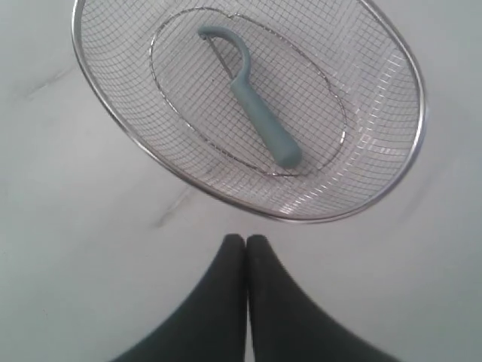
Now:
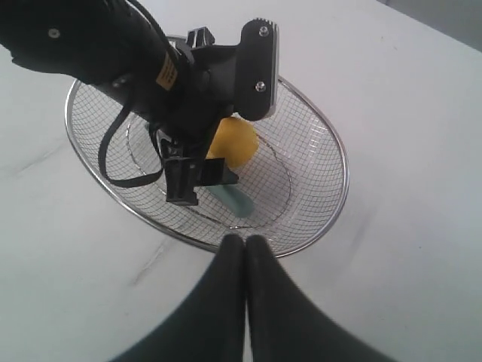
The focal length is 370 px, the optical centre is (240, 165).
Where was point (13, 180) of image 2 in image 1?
[25, 103]
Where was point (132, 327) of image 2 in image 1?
[153, 277]
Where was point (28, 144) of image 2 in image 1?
[40, 60]
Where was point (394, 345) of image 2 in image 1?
[447, 326]
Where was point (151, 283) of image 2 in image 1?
[173, 231]
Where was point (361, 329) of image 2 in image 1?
[411, 305]
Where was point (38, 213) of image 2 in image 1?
[52, 143]
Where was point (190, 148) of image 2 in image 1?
moved
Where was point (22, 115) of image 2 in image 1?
[32, 23]
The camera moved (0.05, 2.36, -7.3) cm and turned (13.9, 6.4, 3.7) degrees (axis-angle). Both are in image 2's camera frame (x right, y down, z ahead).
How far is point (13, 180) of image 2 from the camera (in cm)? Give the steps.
Match in image 1: (25, 103)
Lens distortion: small
Corrected for the turn = (25, 103) rotated by (-13.9, -6.4, -3.7) degrees = (-34, 209)
Parallax in x = -34 - 13 = -47 px
Pixels from centre = -34 - 240 = -274 px
Depth = (focal length * move right - pixels from centre * move ahead) / parallax = (370 * 0.05 - (-274) * (-7.3)) / (-47) = (18.5 - 2000.2) / (-47) = -1981.7 / (-47) = 42.2 cm
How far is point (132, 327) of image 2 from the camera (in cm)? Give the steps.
Match in image 1: (153, 277)
Lens distortion: small
Corrected for the turn = (153, 277) rotated by (-13.9, -6.4, -3.7) degrees = (106, 399)
Parallax in y = 399 - 327 = 72 px
Pixels from centre = 399 - 165 = 234 px
Depth = (focal length * move down - pixels from centre * move ahead) / parallax = (370 * 2.36 - 234 * (-7.3)) / 72 = (873.2 - (-1708.2)) / 72 = 2581.4 / 72 = 35.9 cm
